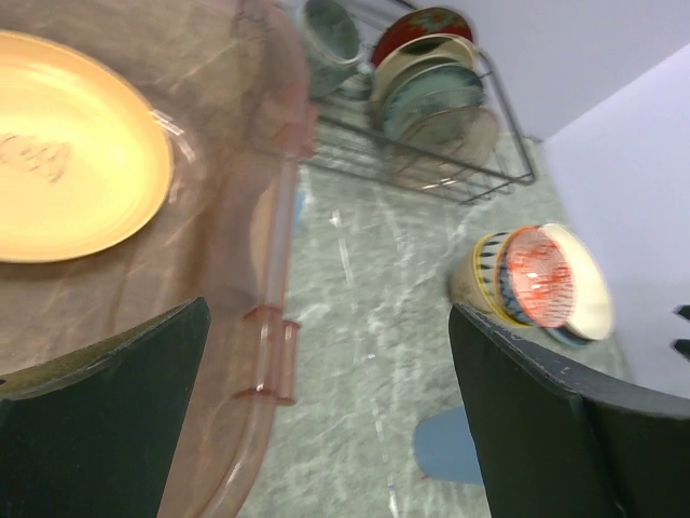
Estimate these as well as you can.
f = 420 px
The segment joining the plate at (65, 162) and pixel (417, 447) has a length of 16.3 inches.
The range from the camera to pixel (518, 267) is 21.0 inches.
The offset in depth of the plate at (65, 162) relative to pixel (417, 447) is -3.3 inches.
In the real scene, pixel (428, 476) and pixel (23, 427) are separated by 16.8 inches, point to point.
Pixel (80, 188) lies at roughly 13.3 inches from the camera.
